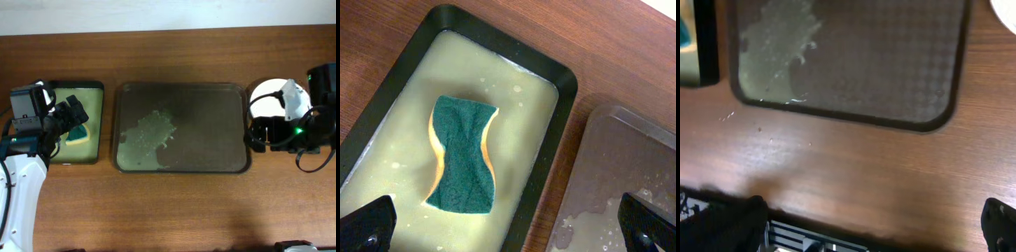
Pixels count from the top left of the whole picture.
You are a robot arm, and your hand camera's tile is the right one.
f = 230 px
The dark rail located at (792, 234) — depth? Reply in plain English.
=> I'd estimate 445mm.
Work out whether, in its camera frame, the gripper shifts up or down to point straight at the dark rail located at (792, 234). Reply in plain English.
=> Down, in the image.
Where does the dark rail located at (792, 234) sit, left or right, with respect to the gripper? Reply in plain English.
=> For the dark rail located at (792, 234), it's left.
